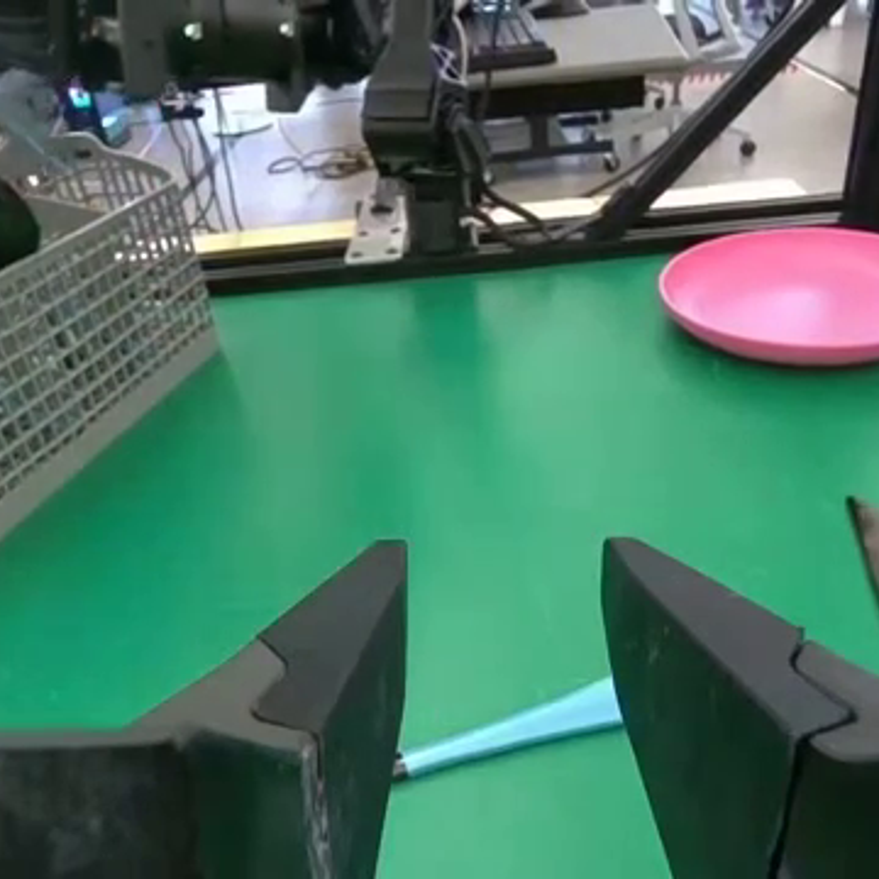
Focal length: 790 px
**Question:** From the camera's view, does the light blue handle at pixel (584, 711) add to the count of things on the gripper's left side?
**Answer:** No

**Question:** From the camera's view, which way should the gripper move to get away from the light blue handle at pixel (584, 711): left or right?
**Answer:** Left

